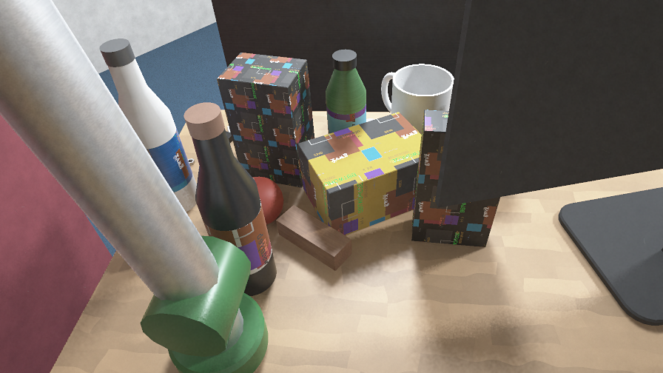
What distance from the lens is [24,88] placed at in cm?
23.4

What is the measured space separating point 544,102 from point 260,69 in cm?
33.9

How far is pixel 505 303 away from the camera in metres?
0.492

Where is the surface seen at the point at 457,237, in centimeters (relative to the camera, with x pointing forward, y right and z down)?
(54.1, 15.0, 6.0)

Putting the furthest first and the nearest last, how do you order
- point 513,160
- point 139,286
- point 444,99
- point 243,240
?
point 444,99 > point 139,286 > point 243,240 > point 513,160

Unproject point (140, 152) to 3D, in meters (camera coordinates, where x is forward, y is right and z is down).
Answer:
(0.299, -0.126, -0.023)

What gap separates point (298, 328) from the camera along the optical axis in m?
0.484

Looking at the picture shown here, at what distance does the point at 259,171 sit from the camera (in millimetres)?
639

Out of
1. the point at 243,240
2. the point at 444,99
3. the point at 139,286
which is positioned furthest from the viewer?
the point at 444,99

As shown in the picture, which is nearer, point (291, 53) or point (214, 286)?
point (214, 286)

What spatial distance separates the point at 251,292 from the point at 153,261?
195 mm

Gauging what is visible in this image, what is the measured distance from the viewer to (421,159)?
0.466m

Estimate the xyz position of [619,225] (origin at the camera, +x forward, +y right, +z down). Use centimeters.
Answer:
(54.7, 34.8, 4.7)

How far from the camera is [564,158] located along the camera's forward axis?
1.259ft

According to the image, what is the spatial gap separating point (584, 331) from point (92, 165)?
474 millimetres

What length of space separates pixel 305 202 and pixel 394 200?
0.124 m

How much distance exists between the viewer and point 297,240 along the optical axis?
554mm

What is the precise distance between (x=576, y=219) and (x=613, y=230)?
4.2 centimetres

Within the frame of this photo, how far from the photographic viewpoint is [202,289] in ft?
1.212

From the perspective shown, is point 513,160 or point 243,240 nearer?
point 513,160

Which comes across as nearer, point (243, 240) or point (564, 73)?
point (564, 73)

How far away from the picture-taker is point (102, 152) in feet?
0.891

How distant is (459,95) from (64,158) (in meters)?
0.255
